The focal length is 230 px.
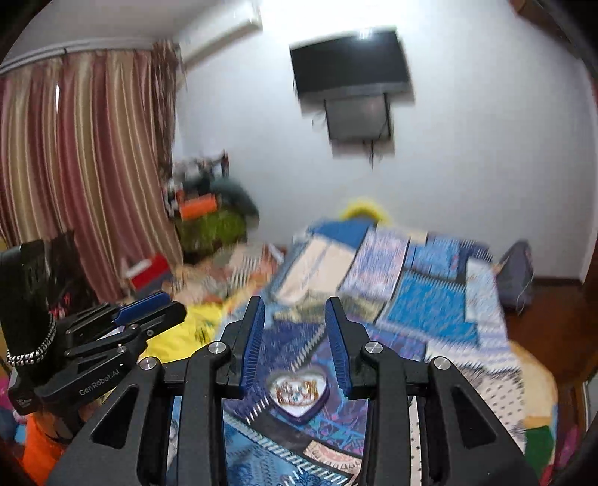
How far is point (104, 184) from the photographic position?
1.32 metres

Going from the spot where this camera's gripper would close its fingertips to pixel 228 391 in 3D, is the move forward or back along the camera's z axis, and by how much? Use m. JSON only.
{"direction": "back", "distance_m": 0.069}

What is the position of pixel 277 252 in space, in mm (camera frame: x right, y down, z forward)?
(-69, 24, 1178)

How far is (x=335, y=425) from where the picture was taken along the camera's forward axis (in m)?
0.27

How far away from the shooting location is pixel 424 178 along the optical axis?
1.21m

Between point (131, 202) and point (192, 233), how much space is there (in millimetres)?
608

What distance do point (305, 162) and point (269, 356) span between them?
4.592 feet

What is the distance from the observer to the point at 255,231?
2.00 meters

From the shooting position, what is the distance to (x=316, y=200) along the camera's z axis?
163.3 cm

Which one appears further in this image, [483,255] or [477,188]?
[477,188]

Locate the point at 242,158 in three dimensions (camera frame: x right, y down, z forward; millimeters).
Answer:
(-400, -726, 1759)

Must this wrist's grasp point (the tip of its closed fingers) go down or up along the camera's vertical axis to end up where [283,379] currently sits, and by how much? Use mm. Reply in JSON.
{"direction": "down", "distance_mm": 181}

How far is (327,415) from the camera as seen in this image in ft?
0.93

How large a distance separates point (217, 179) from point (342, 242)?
1234 millimetres

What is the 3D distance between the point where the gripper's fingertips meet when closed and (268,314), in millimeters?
445

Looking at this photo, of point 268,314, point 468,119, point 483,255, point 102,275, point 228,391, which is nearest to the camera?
point 228,391

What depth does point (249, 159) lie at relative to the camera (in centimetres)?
173.2

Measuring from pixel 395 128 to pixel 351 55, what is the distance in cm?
54.0

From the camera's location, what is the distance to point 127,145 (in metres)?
1.42

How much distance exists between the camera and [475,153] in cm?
97.0

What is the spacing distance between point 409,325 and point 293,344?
10.56 inches

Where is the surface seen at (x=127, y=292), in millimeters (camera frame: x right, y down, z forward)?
(-1252, 347, 1414)

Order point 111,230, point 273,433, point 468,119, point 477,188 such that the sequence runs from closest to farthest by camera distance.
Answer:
point 273,433, point 468,119, point 477,188, point 111,230

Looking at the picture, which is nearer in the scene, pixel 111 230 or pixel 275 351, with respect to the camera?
pixel 275 351

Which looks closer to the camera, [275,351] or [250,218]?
[275,351]

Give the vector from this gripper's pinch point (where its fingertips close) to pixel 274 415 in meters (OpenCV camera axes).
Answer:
(-0.028, 0.225, 0.162)

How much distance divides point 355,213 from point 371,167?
341mm
